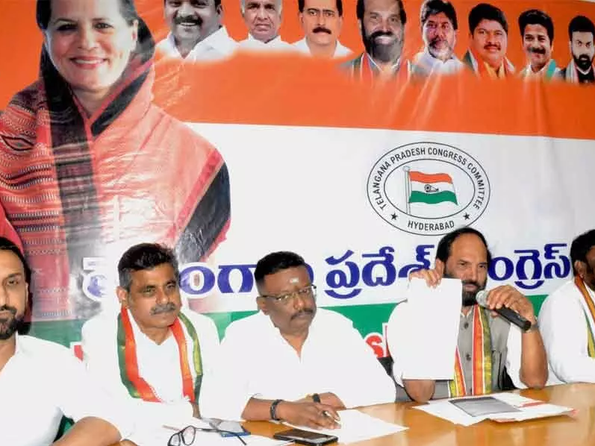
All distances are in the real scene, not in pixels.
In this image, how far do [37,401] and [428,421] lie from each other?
1.46 meters

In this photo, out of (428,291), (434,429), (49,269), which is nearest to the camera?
(434,429)

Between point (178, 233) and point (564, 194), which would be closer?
point (178, 233)

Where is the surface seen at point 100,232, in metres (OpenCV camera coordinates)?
(-1.05, 0.05, 3.41)

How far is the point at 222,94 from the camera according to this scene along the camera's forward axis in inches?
139

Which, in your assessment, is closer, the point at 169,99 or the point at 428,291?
the point at 428,291

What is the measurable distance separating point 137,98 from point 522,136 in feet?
7.98

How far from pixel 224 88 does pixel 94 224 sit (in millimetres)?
1023

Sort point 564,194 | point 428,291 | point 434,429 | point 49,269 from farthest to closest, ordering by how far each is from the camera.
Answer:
point 564,194 → point 49,269 → point 428,291 → point 434,429

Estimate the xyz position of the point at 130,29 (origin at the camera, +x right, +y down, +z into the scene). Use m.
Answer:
(-0.90, -1.05, 3.44)

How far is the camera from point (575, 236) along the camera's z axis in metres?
4.21

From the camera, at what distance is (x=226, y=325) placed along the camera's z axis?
3575 millimetres

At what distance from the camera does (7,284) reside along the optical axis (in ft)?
7.82

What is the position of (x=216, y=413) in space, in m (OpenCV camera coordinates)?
(-0.35, 0.81, 2.71)

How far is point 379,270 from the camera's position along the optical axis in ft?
12.5

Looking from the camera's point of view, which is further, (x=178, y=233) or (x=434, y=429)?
(x=178, y=233)

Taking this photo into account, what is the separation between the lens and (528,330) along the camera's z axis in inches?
111

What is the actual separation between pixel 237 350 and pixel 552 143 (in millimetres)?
2583

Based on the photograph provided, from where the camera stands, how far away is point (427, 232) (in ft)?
12.8

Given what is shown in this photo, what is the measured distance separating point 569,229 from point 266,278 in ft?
7.64

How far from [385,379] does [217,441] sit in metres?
1.05

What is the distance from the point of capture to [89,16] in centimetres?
338

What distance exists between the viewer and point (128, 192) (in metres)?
3.44
